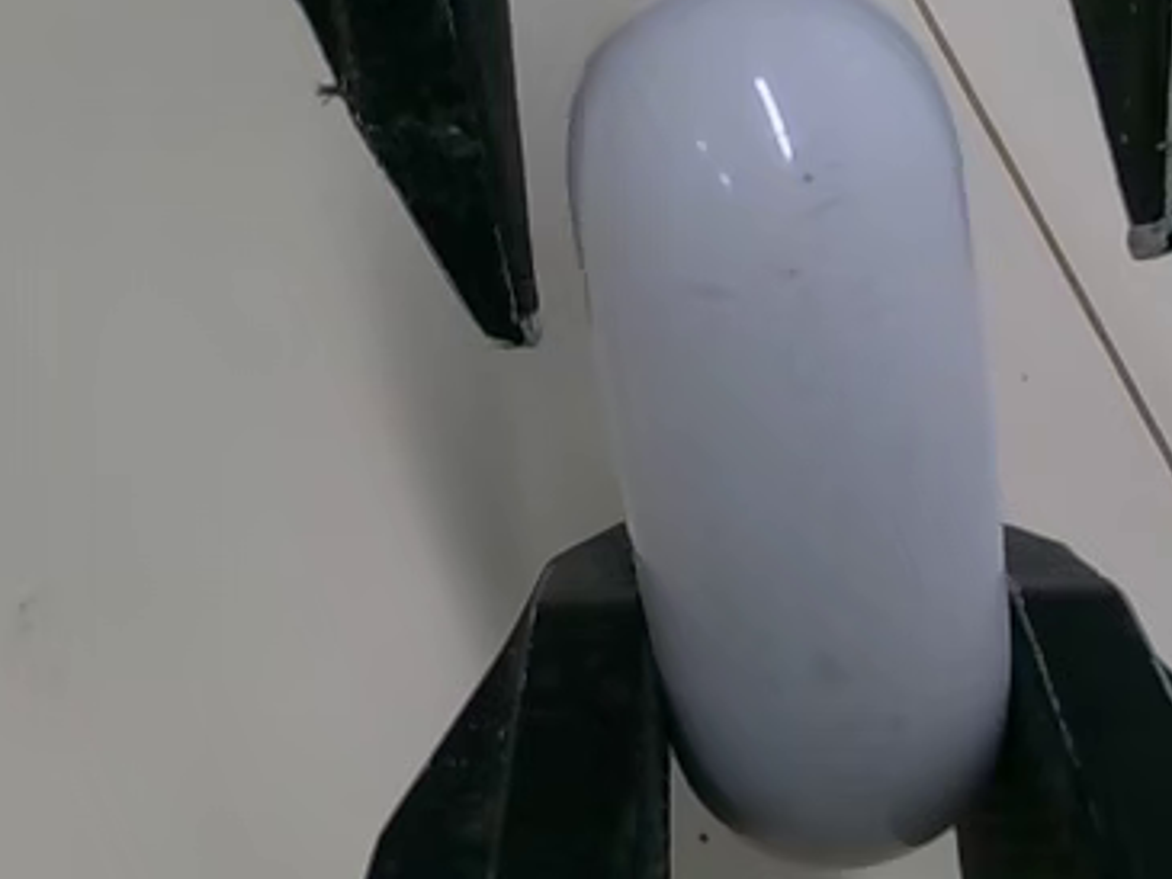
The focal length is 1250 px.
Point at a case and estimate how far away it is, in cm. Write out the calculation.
Pixel: (788, 428)
Opposite edges: (614, 439), (989, 386)
Apparent size = √((989 − 614)² + (439 − 386)²) = 379 px
Actual size ≈ 2.1 cm
Distance from the camera = focal length × actual size ÷ apparent size = 1250 × 2.1 ÷ 379 = 6.9 cm
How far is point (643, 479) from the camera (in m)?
0.070
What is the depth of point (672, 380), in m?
0.067
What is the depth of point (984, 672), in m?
0.069
